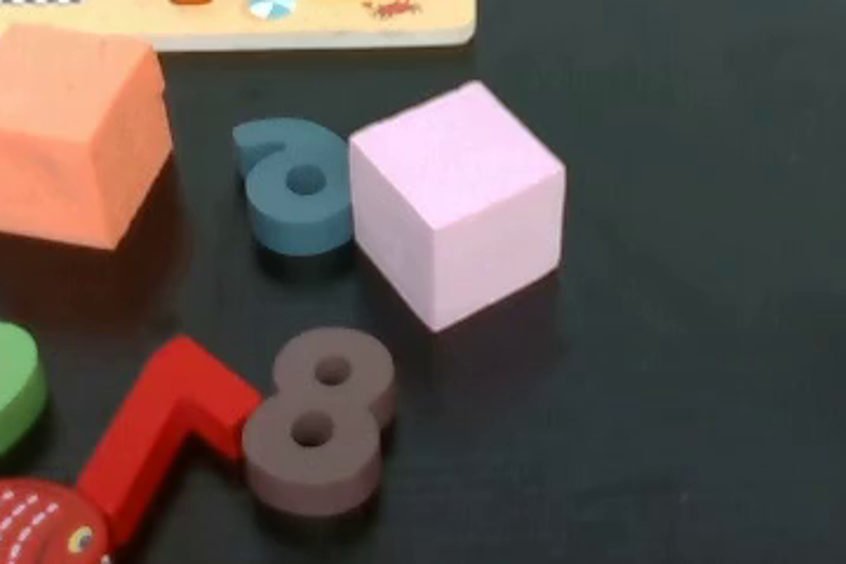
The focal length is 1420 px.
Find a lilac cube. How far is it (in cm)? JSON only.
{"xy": [459, 193], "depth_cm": 33.2}
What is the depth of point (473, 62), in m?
0.42
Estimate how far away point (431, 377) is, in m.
0.34
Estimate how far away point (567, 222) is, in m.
0.38
